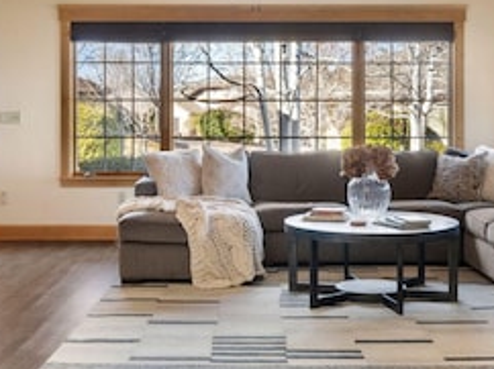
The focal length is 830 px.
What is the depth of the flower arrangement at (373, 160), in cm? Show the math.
Endpoints: (341, 162), (398, 163)
True size ≈ 37.8 cm
Size in pixels = √((398 − 341)² + (163 − 162)²) = 57 px
Depth = focal length × true size ÷ size in pixels = 830 × 37.8 ÷ 57 = 550.4 cm
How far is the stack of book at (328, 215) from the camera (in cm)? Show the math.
Endpoints: (304, 214), (346, 214)
True size ≈ 26.9 cm
Size in pixels = 346 − 304 = 42 px
Depth = focal length × true size ÷ size in pixels = 830 × 26.9 ÷ 42 = 531.6 cm
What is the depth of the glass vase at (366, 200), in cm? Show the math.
Endpoints: (368, 172), (368, 222)
True size ≈ 32.7 cm
Size in pixels = 222 − 172 = 50 px
Depth = focal length × true size ÷ size in pixels = 830 × 32.7 ÷ 50 = 542.8 cm
